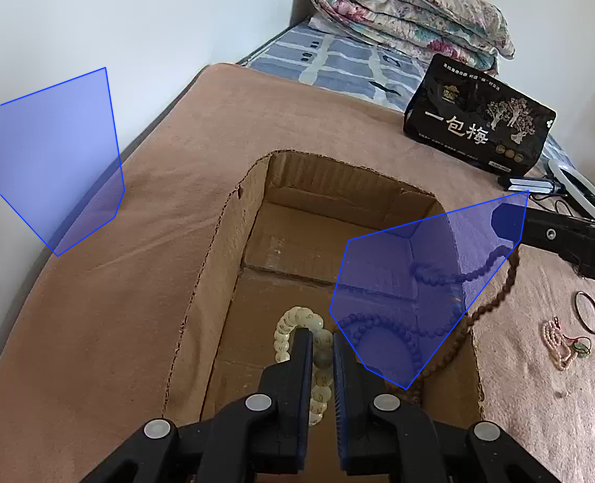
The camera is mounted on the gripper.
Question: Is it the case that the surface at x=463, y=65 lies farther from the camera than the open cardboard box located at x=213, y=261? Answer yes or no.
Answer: Yes.

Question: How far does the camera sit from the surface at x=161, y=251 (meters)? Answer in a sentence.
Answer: The depth is 0.262 m.

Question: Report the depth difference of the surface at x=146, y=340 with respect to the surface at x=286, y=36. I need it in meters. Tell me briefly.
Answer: -0.634 m, approximately.

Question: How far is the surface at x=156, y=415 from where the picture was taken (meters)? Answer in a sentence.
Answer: That's 0.179 m.

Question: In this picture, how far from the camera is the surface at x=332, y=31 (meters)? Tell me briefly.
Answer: Maybe 0.939 m.

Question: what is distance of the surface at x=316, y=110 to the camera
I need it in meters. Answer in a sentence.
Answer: I'd say 0.476 m.

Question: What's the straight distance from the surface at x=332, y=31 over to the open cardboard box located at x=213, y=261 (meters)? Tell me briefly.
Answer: Just about 1.046 m.

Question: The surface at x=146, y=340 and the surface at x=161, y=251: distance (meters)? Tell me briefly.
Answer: Straight line: 0.080 m.

